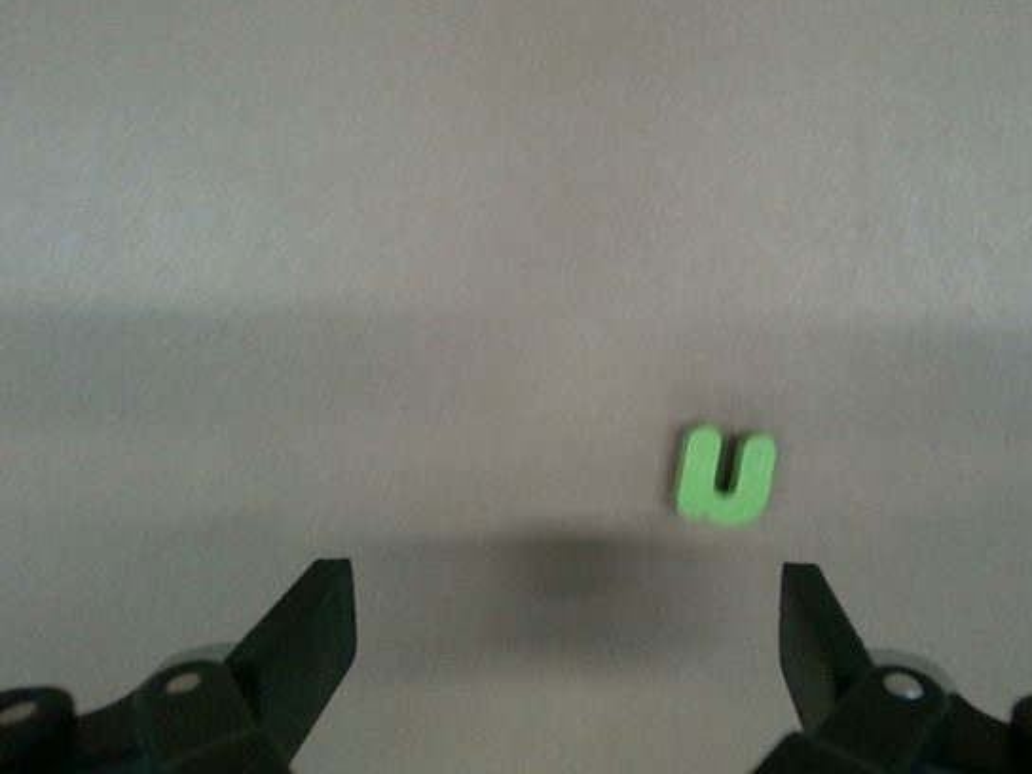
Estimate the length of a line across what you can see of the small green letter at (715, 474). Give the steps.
Physical size ≈ 2.4 cm
Edge pixels: (680, 468), (771, 484)
Apparent size = sqrt((771 - 680)^2 + (484 - 468)^2) = 92 px
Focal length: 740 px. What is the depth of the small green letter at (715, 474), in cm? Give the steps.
Distance = focal length * physical size / apparent size = 740 * 2.4 / 92 = 19.3 cm
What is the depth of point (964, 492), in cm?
19.8
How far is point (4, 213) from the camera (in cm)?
18.9
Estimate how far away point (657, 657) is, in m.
0.20
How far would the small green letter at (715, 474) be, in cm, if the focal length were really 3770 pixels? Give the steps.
Distance = focal length * physical size / apparent size = 3770 * 2.4 / 92 = 98.3 cm
